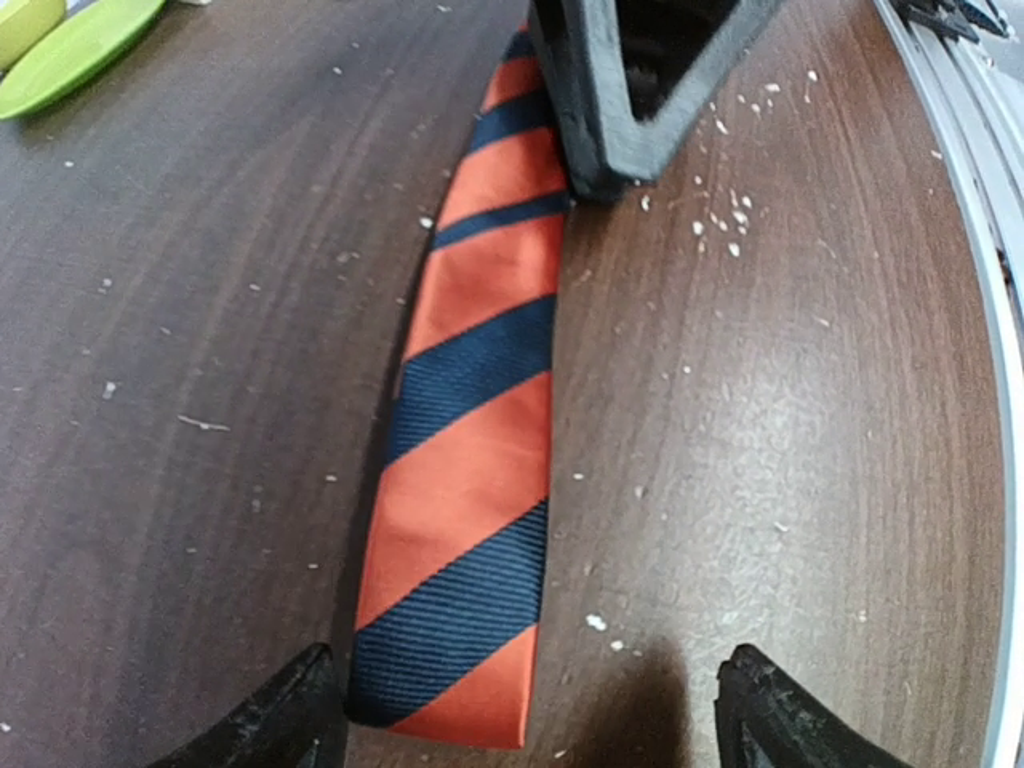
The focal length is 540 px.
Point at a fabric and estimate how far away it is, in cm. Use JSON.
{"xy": [453, 575], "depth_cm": 9.6}
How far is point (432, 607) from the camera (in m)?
0.09
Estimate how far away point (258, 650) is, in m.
0.11
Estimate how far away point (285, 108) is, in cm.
18.7
